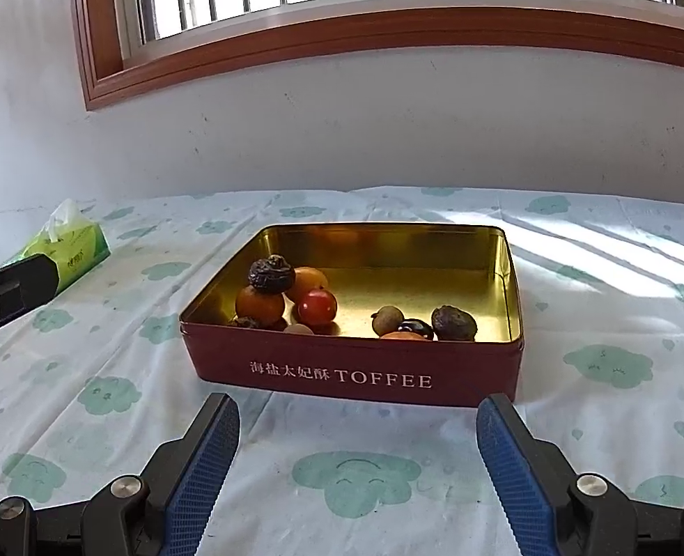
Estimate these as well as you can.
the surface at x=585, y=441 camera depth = 21.1 cm
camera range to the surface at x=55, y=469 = 23.0 cm
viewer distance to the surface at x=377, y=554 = 17.6 cm
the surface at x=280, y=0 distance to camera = 85.5 cm
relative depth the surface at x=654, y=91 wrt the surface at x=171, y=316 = 12.9 cm
